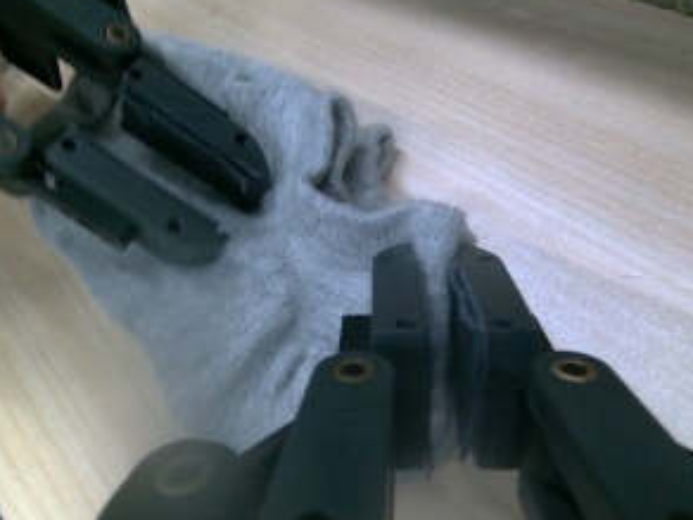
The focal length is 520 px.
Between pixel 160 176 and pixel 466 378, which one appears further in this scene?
pixel 160 176

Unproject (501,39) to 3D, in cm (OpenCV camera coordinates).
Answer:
(4.2, -6.0, 13.5)

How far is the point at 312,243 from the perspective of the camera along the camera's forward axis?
0.107 m

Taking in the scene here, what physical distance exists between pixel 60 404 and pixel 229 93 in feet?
0.313

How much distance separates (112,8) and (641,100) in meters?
0.130

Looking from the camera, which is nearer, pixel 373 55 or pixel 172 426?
pixel 172 426

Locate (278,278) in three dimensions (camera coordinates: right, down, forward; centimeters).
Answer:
(-1.4, 0.4, 10.9)

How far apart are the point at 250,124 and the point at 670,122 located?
9.8cm

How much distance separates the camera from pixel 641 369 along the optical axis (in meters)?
0.093

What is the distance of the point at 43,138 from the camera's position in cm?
11.2

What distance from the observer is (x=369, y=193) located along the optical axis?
0.117m

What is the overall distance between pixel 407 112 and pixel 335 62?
0.108ft

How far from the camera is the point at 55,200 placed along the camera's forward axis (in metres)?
0.116

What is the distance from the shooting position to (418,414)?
0.241ft

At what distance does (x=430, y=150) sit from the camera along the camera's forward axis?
0.131m

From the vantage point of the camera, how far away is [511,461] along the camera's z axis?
74 millimetres

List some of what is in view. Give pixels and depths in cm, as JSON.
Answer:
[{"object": "grey sock", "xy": [276, 293], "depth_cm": 10.6}, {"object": "counter", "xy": [653, 186], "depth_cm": 10.5}]

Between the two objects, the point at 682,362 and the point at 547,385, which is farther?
the point at 682,362
